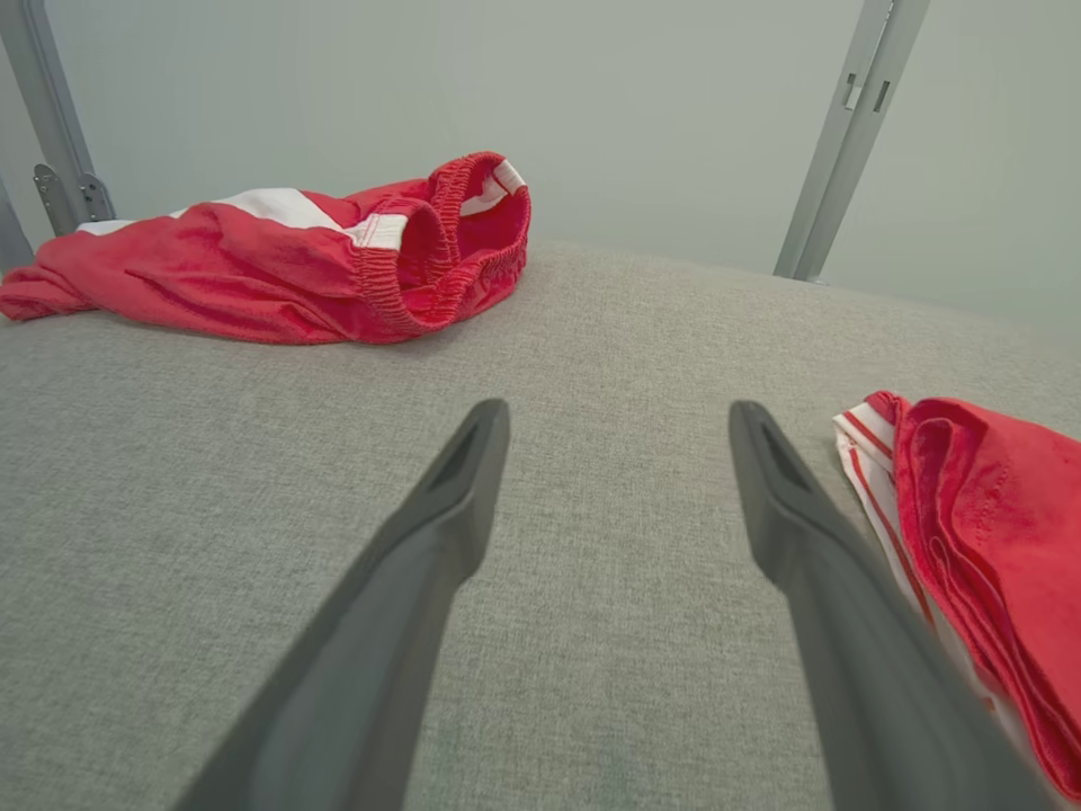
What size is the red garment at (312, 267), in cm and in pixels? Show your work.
Real size ≈ 28.2 cm
Endpoints: (10, 318), (526, 232)
Size in the image = √((526 − 10)² + (318 − 232)²) = 523 px
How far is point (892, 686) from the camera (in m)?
0.06
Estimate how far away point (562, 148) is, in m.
0.70
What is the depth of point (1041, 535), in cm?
19.6
